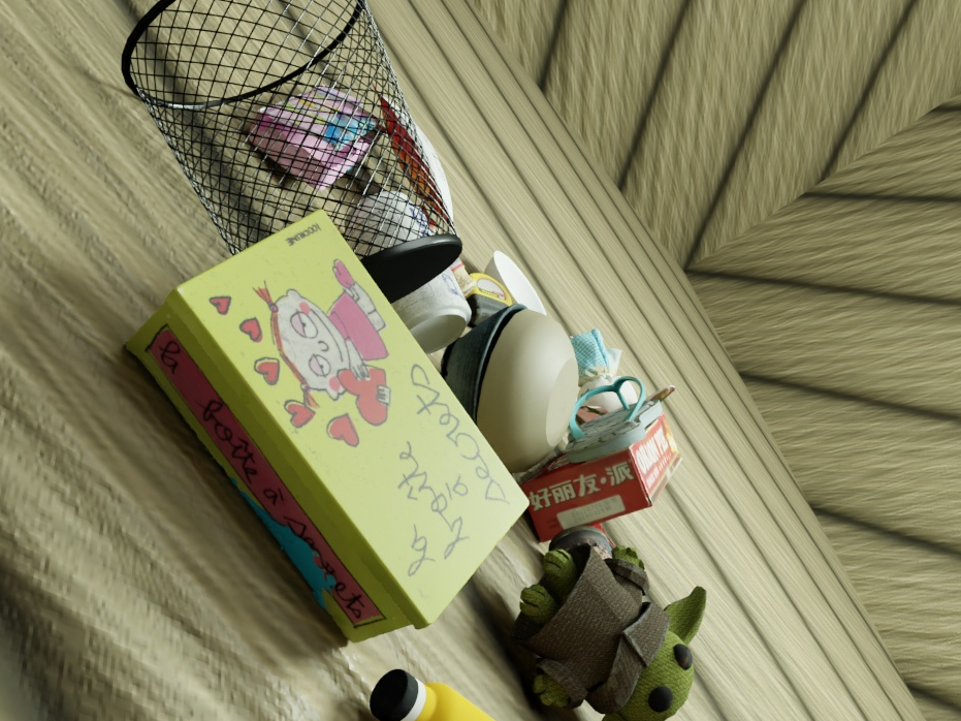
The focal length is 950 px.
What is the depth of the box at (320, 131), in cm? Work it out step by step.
Edge pixels: (266, 107), (348, 171)
Physical span across the view: about 10.1 cm
Span in the image = sqrt((348 - 266)^2 + (171 - 107)^2) = 104 px
Distance from the camera = focal length * physical span / span in the image = 950 * 10.1 / 104 = 92.3 cm
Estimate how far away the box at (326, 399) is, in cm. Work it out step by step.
Edge pixels: (211, 268), (459, 592)
Physical span across the view: about 23.6 cm
Span in the image = sqrt((459 - 211)^2 + (592 - 268)^2) = 408 px
Distance from the camera = focal length * physical span / span in the image = 950 * 23.6 / 408 = 55.0 cm
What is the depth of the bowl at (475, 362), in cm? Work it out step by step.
Edge pixels: (521, 304), (471, 418)
Physical span across the view: about 11.3 cm
Span in the image = sqrt((521 - 471)^2 + (418 - 304)^2) = 124 px
Distance from the camera = focal length * physical span / span in the image = 950 * 11.3 / 124 = 86.6 cm
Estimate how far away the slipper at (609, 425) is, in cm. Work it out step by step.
Edge pixels: (568, 438), (667, 395)
Physical span across the view: about 10.6 cm
Span in the image = sqrt((667 - 568)^2 + (438 - 395)^2) = 108 px
Distance from the camera = focal length * physical span / span in the image = 950 * 10.6 / 108 = 93.2 cm
